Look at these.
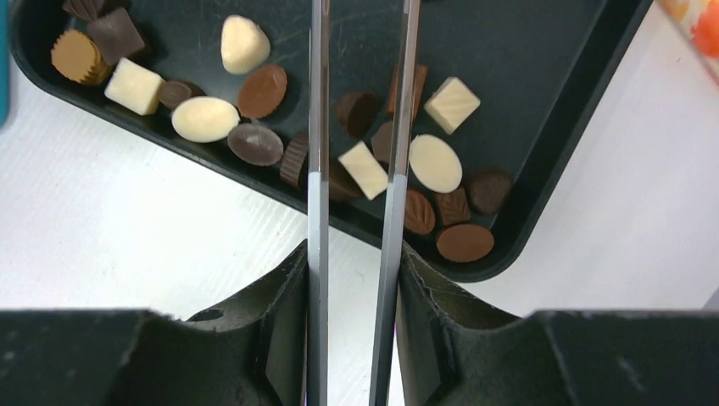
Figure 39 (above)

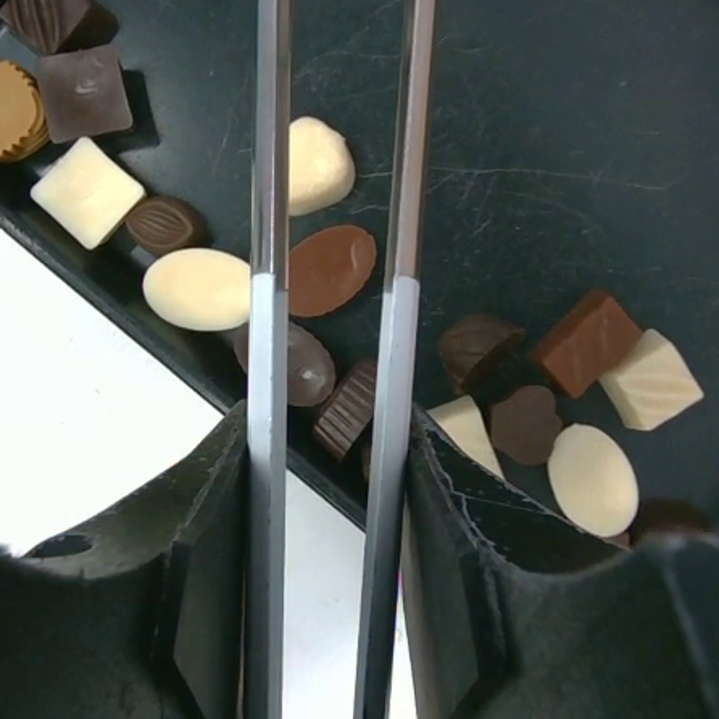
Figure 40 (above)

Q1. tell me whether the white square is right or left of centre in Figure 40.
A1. left

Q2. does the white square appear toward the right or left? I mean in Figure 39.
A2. left

